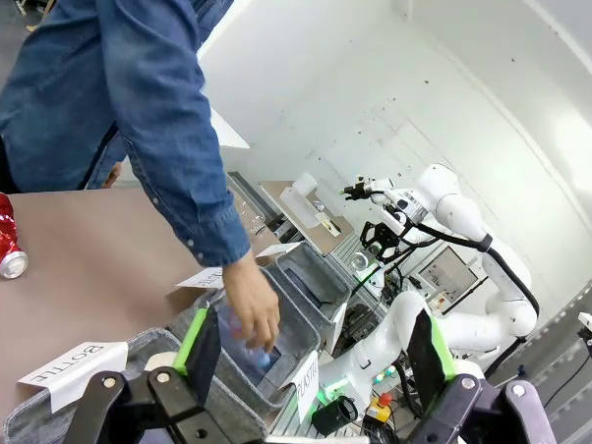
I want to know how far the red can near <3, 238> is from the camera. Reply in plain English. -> The red can near <3, 238> lies at roughly 37.5 cm from the camera.
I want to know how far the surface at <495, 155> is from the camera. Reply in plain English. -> The surface at <495, 155> lies at roughly 257.3 cm from the camera.
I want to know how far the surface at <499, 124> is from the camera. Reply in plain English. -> The surface at <499, 124> lies at roughly 252.7 cm from the camera.
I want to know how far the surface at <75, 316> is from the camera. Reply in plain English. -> The surface at <75, 316> lies at roughly 44.3 cm from the camera.
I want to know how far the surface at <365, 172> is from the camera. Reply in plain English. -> The surface at <365, 172> lies at roughly 286.4 cm from the camera.
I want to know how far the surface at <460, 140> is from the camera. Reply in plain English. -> The surface at <460, 140> lies at roughly 263.4 cm from the camera.
